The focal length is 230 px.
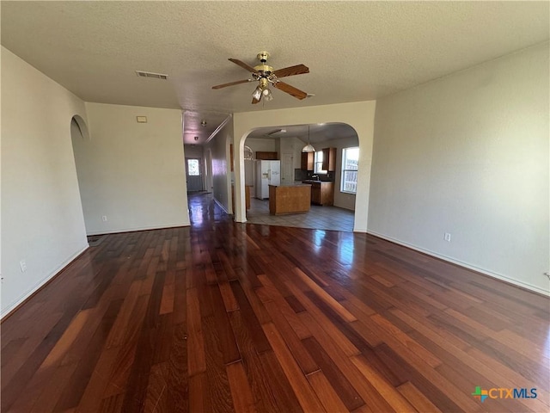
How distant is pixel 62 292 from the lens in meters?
2.48

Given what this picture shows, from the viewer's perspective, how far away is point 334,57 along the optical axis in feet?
8.54

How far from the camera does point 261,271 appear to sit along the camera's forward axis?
2.95 m

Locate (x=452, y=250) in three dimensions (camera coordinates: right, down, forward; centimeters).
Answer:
(252, 63, 322)

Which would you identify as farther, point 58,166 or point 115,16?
point 58,166

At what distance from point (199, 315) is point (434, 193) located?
357 cm

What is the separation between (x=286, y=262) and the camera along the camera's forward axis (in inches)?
127

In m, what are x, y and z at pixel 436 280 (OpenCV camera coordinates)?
(1.93, 0.89, 2.70)

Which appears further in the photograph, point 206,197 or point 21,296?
point 206,197

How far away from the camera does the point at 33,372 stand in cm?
149

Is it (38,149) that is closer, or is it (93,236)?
(38,149)

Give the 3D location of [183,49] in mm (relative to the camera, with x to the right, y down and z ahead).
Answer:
(-965, -1653, 2391)

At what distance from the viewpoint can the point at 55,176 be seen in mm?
3031

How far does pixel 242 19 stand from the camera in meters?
1.93

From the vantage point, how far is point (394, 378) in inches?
57.1

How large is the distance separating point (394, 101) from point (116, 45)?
4030 millimetres

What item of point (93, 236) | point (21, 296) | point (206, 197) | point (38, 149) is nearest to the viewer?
point (21, 296)

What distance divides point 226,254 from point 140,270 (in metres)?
1.16

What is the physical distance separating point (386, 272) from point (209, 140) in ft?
29.4

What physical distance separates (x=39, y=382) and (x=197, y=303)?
110 cm

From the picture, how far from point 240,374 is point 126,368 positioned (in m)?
0.76

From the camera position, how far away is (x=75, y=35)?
214 cm

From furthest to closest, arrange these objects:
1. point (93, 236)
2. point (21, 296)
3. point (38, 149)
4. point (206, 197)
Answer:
point (206, 197) → point (93, 236) → point (38, 149) → point (21, 296)
